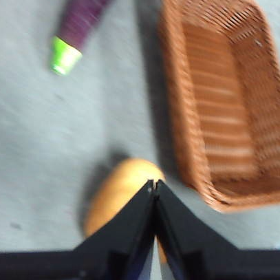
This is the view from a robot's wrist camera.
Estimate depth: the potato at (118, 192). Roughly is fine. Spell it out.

twenty-six centimetres

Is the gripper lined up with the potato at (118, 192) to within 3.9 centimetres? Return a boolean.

false

